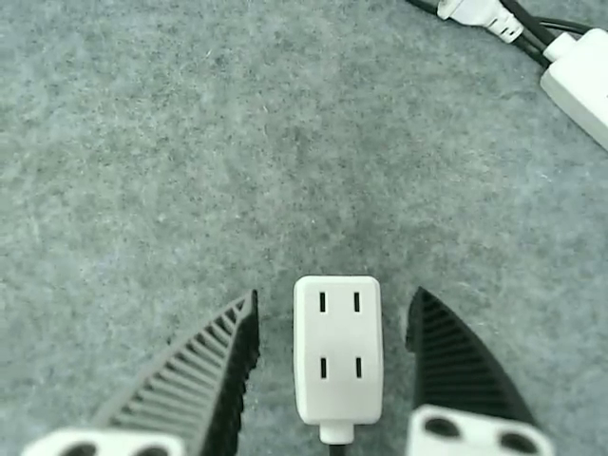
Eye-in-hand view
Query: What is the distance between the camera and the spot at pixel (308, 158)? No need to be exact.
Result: 183 mm
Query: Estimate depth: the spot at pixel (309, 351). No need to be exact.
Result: 145 mm
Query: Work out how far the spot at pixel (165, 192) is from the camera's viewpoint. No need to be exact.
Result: 173 mm
